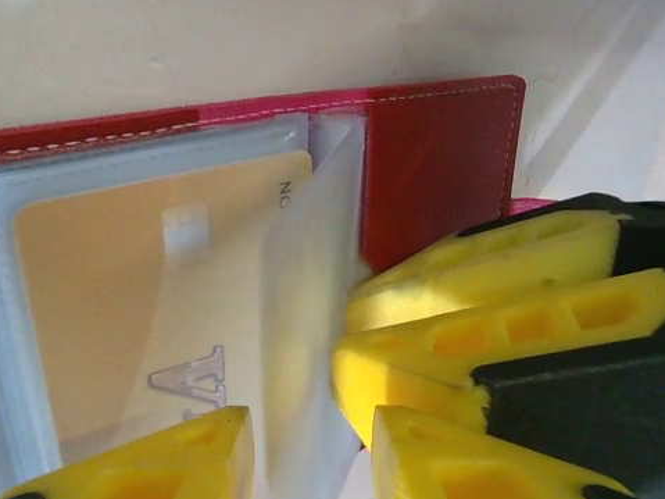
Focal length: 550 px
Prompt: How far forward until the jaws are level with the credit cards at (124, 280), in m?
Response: about 0.005m

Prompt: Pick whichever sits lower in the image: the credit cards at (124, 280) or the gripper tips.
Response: the gripper tips

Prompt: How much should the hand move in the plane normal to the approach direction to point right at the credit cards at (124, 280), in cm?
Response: 3.0cm to the left, then 2.7cm up

